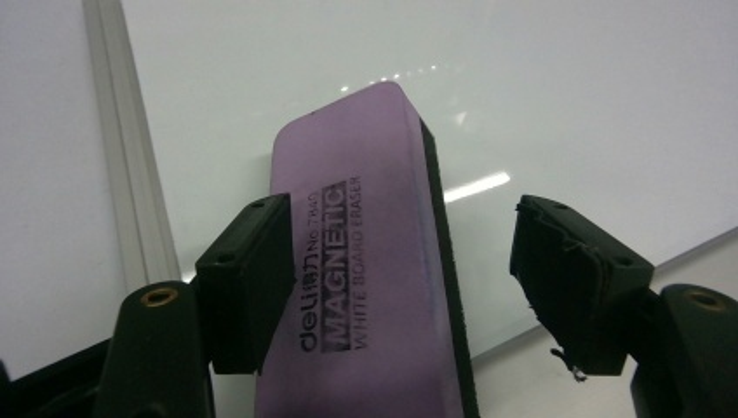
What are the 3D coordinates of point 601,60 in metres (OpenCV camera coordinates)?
(0.123, -0.079, 0.199)

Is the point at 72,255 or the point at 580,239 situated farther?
the point at 72,255

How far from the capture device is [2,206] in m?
0.147

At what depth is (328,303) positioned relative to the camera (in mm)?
87

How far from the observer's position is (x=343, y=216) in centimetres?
9.6

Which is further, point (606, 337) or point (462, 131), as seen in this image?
point (462, 131)

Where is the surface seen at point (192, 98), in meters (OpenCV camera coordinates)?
(-0.081, -0.051, 0.171)

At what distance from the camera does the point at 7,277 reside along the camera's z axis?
13.6 centimetres

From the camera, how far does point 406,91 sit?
181 mm

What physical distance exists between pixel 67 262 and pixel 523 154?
0.188 m

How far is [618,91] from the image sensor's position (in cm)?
18.9

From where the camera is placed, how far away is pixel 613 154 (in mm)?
171

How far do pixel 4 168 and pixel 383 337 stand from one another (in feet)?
0.580

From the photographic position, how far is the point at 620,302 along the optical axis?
0.066 metres

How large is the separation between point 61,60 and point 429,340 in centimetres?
21.5

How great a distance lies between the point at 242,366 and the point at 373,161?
5.7 centimetres

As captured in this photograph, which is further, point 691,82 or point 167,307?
point 691,82

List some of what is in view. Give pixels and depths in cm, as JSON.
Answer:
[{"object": "purple eraser", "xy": [366, 253], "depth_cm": 8.9}]
